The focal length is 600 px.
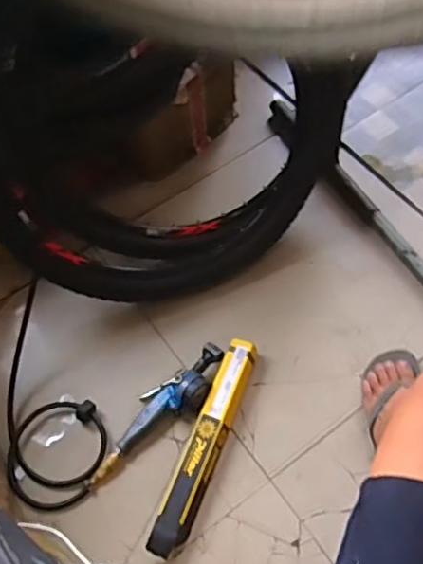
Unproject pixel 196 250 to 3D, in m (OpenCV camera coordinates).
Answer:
(-0.029, -0.062, 1.182)

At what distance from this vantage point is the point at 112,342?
1174 mm

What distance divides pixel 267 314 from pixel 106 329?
31.7 cm

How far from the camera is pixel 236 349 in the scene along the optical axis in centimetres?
110.6

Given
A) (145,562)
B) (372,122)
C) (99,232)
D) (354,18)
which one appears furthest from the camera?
(372,122)

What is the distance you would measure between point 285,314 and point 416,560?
687 millimetres

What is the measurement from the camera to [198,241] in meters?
1.184

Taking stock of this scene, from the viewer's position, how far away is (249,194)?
121.7 centimetres

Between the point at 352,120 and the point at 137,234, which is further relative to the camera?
the point at 352,120

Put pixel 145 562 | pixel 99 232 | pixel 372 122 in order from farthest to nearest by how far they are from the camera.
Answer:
pixel 372 122, pixel 99 232, pixel 145 562

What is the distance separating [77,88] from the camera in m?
1.049

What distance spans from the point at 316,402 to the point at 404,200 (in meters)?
0.489

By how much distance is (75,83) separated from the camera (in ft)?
3.419

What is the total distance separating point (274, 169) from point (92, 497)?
0.702m

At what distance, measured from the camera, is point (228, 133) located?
1412 millimetres

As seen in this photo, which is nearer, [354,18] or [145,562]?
[354,18]

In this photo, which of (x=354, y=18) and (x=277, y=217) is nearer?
(x=354, y=18)

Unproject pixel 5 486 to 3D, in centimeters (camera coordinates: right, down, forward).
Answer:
(-34.5, 34.2, 101.4)

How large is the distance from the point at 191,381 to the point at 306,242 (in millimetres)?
365

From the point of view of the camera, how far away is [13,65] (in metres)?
0.954

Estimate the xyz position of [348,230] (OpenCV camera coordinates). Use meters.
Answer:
(0.279, -0.105, 1.225)

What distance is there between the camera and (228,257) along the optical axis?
3.905 ft

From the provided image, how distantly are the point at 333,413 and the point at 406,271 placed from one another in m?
0.330
